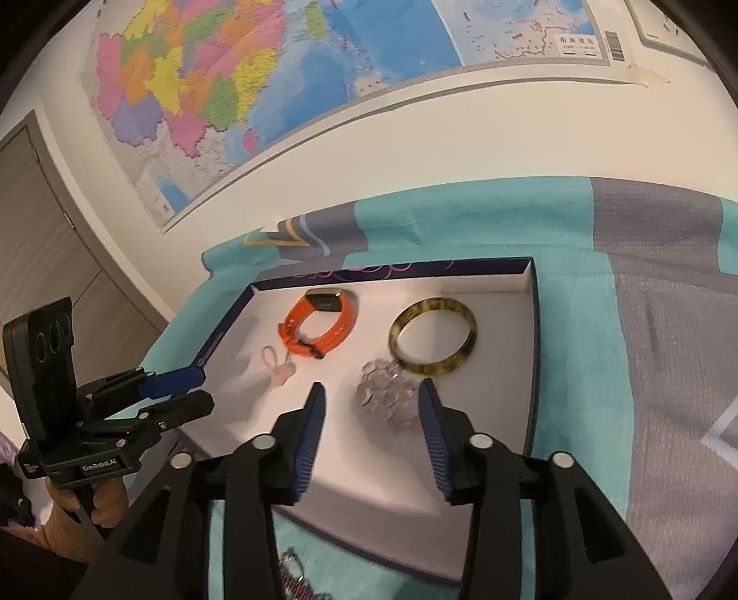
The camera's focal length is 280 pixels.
- With y pointing up, when moving the mouse from the orange watch to the map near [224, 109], is the vertical offset positive or negative?
- positive
- In a 1x2 grid whose cells are indexed by decreasing x, which cell contains the map, column 1 or column 0?
- column 1
